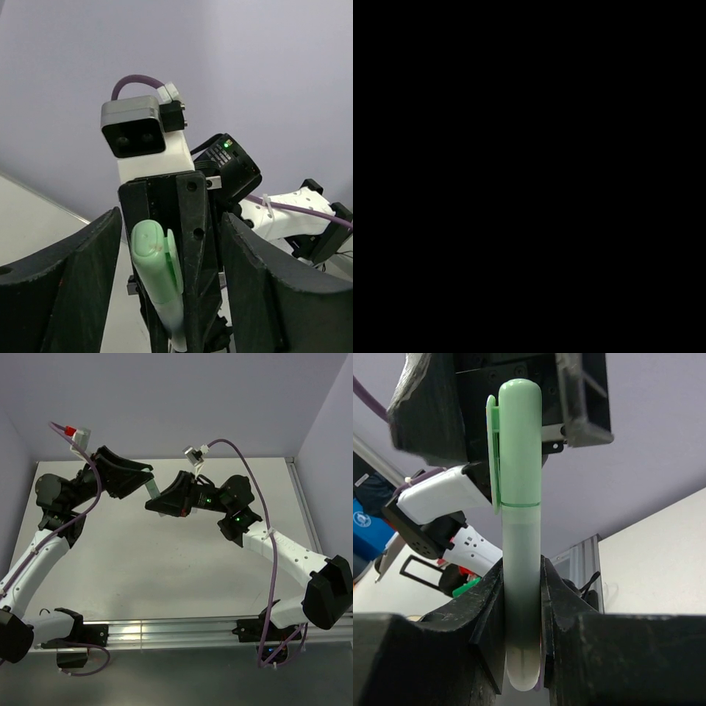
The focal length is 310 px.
Which is more close to camera, the green pen cap located at <151, 257> or the surface at <235, 72>?
=> the green pen cap located at <151, 257>
Which is more close to camera, the surface at <73, 14> or the surface at <329, 229>?
=> the surface at <329, 229>
Which is more close to camera, the surface at <257, 31> or the surface at <19, 149>?
=> the surface at <257, 31>
Which is more close to camera, the surface at <147, 278> or the surface at <266, 79>?
=> the surface at <147, 278>
Can you measure the surface at <266, 79> to the green pen cap located at <151, 257>?
=> 0.703 metres
Say how far the surface at <73, 14> is from the surface at <329, 229>.
=> 0.705 metres
